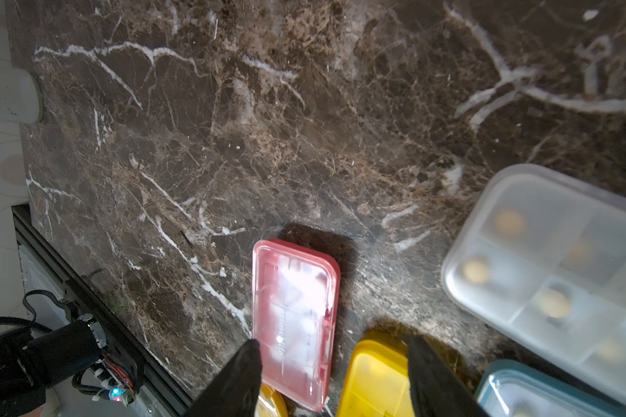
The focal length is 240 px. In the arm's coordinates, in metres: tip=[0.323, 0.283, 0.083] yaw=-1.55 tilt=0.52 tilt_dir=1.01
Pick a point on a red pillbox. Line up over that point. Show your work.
Red pillbox: pixel (294, 319)
Going straight down, the gripper lands at: (383, 275)
Error right in the picture ≈ -0.055 m
Error up in the picture ≈ -0.031 m
Picture right, in the arm's axes = (cos(yaw), sin(yaw)) = (cos(-1.55), sin(-1.55)) = (0.021, -1.000)
Picture up, in the arm's axes = (-sin(yaw), cos(yaw)) = (1.000, 0.021)
Move = error right × picture right + error up × picture up = -0.055 × (0.021, -1.000) + (-0.031) × (1.000, 0.021) = (-0.032, 0.054) m
Goal = tip + move = (0.323, 0.283) + (-0.032, 0.054) = (0.291, 0.337) m
Length of the move = √((-0.032)² + 0.054²) = 0.063 m
Lined up before moving (within 0.02 m)? 0.063 ≥ 0.02, so no
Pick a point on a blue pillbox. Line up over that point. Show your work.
Blue pillbox: pixel (553, 398)
Going straight down, the gripper lands at: (383, 275)
Error right in the picture ≈ 0.086 m
Error up in the picture ≈ -0.034 m
Picture right, in the arm's axes = (cos(yaw), sin(yaw)) = (cos(-1.55), sin(-1.55)) = (0.021, -1.000)
Picture up, in the arm's axes = (-sin(yaw), cos(yaw)) = (1.000, 0.021)
Move = error right × picture right + error up × picture up = 0.086 × (0.021, -1.000) + (-0.034) × (1.000, 0.021) = (-0.032, -0.087) m
Goal = tip + move = (0.323, 0.283) + (-0.032, -0.087) = (0.291, 0.196) m
Length of the move = √((-0.032)² + (-0.087)²) = 0.093 m
Lined up before moving (within 0.02 m)? 0.093 ≥ 0.02, so no
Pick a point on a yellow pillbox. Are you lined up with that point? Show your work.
Yellow pillbox: pixel (375, 388)
Going straight down, the gripper lands at: (383, 275)
Error right in the picture ≈ 0.003 m
Error up in the picture ≈ -0.061 m
Picture right, in the arm's axes = (cos(yaw), sin(yaw)) = (cos(-1.55), sin(-1.55)) = (0.021, -1.000)
Picture up, in the arm's axes = (-sin(yaw), cos(yaw)) = (1.000, 0.021)
Move = error right × picture right + error up × picture up = 0.003 × (0.021, -1.000) + (-0.061) × (1.000, 0.021) = (-0.061, -0.004) m
Goal = tip + move = (0.323, 0.283) + (-0.061, -0.004) = (0.262, 0.279) m
Length of the move = √((-0.061)² + (-0.004)²) = 0.061 m
Lined up (within 0.02 m)? 0.061 ≥ 0.02, so no
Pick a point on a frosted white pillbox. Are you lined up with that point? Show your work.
Frosted white pillbox: pixel (572, 278)
Going straight down, the gripper lands at: (383, 275)
Error right in the picture ≈ 0.084 m
Error up in the picture ≈ 0.023 m
Picture right, in the arm's axes = (cos(yaw), sin(yaw)) = (cos(-1.55), sin(-1.55)) = (0.021, -1.000)
Picture up, in the arm's axes = (-sin(yaw), cos(yaw)) = (1.000, 0.021)
Move = error right × picture right + error up × picture up = 0.084 × (0.021, -1.000) + 0.023 × (1.000, 0.021) = (0.025, -0.084) m
Goal = tip + move = (0.323, 0.283) + (0.025, -0.084) = (0.348, 0.199) m
Length of the move = √(0.025² + (-0.084)²) = 0.088 m
Lined up (within 0.02 m)? 0.088 ≥ 0.02, so no
